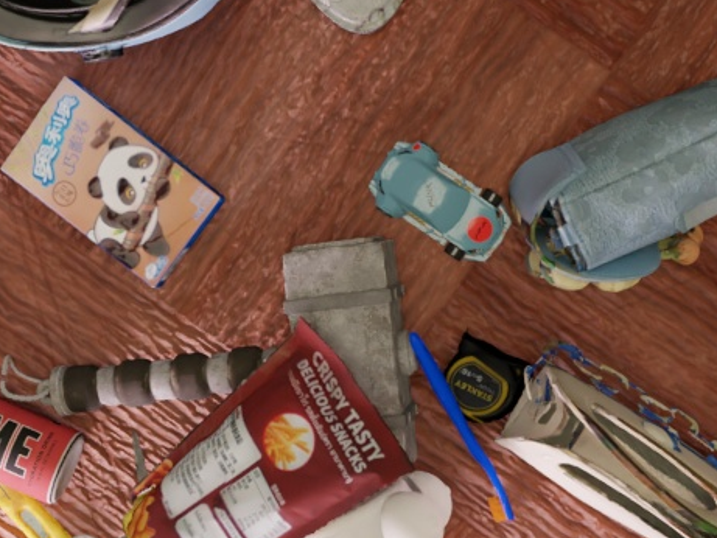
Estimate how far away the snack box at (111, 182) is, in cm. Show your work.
Opposite edges: (32, 121), (191, 244)
True size ~ 15.4 cm
Size in the image = sqrt((191 - 32)**2 + (244 - 121)**2) = 201 px
Focal length ~ 1430 px
Distance = focal length * true size / size in the image = 1430 * 15.4 / 201 = 109.6 cm
